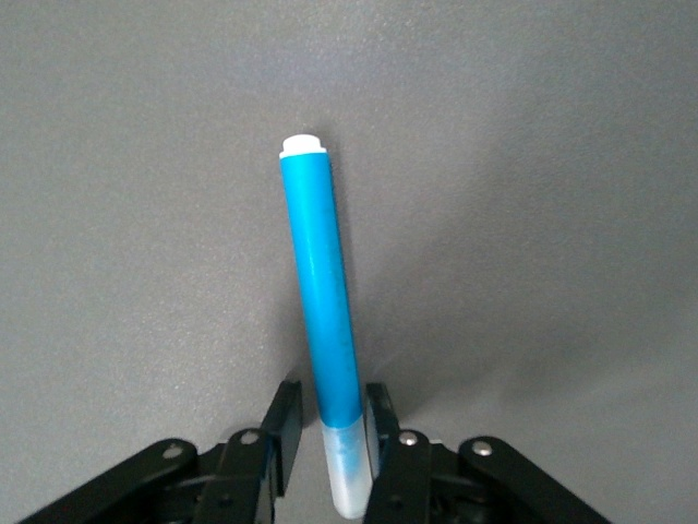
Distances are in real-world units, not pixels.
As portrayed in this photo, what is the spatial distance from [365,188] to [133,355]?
0.106 metres

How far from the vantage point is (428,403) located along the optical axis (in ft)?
0.509

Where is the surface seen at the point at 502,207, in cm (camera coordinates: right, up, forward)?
(5.1, 1.9, 14.3)

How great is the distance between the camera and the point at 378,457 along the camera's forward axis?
0.116 meters

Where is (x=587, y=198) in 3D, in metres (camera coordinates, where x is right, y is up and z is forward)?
(0.080, 0.022, 0.142)

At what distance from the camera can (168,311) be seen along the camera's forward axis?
0.154 m

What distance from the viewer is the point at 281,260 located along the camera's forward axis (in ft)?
0.490

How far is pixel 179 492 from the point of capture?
10.5 centimetres

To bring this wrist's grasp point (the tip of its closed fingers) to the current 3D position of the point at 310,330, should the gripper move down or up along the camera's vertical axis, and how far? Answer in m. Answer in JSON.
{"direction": "up", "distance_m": 0.037}

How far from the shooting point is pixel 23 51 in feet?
0.467

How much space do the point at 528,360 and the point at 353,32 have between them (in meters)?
0.128

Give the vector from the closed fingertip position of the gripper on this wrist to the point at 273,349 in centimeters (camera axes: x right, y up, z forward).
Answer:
(-1.8, 2.8, -0.9)

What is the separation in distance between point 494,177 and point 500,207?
1.0 centimetres

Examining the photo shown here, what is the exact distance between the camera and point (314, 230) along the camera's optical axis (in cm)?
13.4

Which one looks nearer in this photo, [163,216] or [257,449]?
[257,449]

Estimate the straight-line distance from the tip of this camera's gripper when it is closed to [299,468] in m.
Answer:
0.021

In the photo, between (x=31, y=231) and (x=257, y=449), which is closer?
(x=257, y=449)

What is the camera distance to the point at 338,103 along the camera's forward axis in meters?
0.141

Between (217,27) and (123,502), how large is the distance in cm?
13.9

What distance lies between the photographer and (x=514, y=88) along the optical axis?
0.451ft

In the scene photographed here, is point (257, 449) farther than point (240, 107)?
No

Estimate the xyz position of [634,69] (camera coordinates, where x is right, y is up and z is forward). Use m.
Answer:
(0.091, 0.063, 0.135)

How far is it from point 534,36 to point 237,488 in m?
0.154

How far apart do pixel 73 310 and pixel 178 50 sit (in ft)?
0.331

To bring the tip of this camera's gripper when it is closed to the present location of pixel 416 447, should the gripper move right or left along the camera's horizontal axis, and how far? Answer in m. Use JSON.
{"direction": "right", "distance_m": 0.028}
